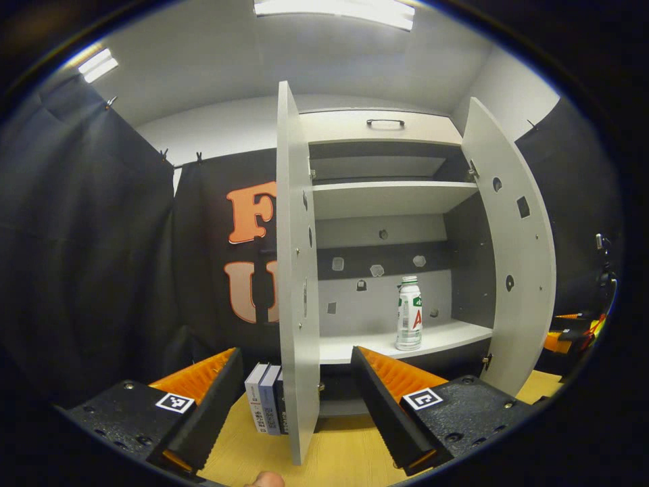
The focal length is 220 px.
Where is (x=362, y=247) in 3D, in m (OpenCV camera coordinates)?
(0.133, 0.014, 0.740)

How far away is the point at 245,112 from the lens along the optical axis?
1538 mm

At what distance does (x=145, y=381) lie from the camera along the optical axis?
40.1cm

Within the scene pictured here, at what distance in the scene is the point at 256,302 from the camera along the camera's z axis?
81.9 centimetres

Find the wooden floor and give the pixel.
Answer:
(337,454)

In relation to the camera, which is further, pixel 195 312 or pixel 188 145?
pixel 188 145

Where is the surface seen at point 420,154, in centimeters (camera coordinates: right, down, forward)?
(31.4, -31.5, 58.5)

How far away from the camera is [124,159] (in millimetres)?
525

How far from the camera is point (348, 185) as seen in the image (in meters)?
0.516

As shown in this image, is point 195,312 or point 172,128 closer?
point 195,312

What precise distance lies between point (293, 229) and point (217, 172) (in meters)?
0.959

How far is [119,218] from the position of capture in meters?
0.503

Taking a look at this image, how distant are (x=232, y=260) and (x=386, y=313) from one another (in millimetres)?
653

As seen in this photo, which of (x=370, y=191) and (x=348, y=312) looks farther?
(x=348, y=312)

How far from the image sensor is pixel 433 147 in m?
0.542

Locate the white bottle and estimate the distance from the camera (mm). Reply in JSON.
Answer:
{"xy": [407, 323], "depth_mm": 440}

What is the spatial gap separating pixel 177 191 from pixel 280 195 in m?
0.990

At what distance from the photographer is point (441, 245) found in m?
0.726

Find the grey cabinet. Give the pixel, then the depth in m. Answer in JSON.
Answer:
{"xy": [391, 197], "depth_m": 0.582}

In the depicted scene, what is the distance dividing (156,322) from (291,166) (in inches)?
32.18
